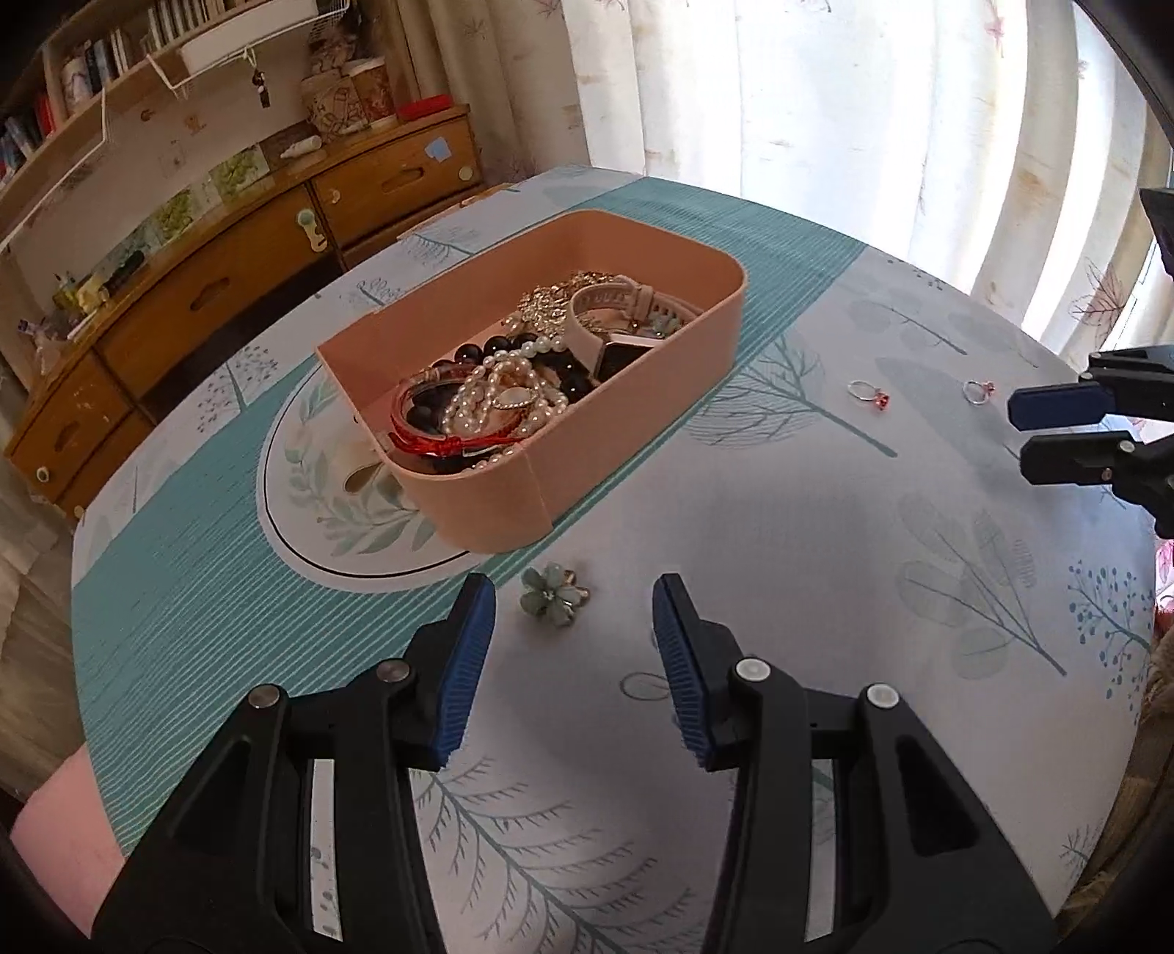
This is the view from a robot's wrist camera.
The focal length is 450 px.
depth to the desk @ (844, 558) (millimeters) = 142
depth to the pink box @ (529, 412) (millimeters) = 176
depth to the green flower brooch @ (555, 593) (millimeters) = 148
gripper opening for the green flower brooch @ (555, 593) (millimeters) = 22
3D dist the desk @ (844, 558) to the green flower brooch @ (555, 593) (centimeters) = 10.6
